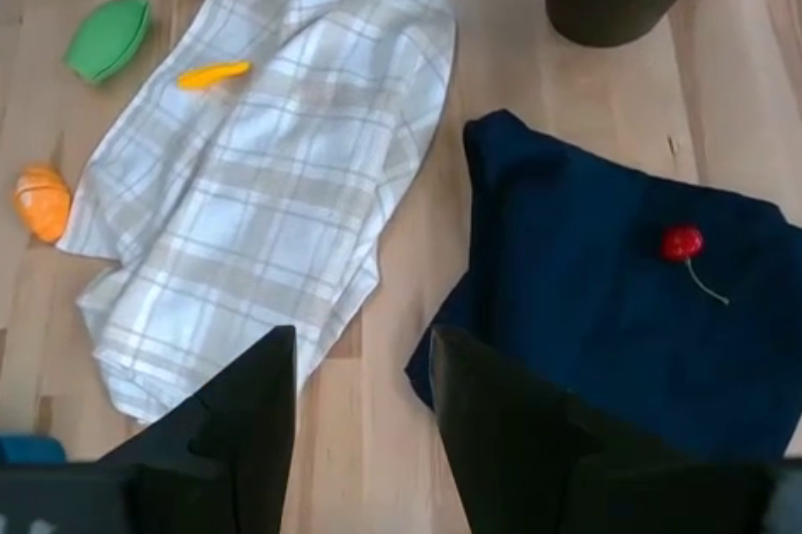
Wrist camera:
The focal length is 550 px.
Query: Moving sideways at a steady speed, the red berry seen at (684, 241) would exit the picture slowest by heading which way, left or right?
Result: Left.
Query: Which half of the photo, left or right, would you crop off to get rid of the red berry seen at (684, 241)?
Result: Right.
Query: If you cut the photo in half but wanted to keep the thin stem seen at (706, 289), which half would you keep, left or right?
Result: Right.
